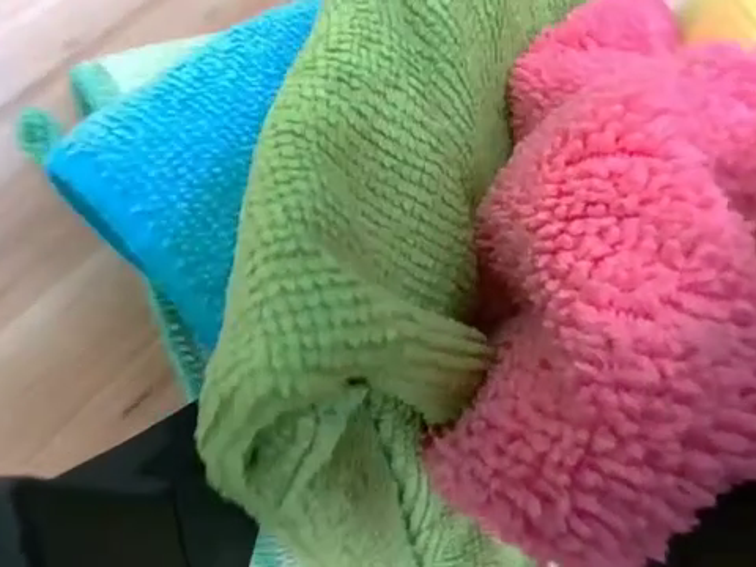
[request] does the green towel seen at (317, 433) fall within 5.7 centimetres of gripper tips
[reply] Yes.
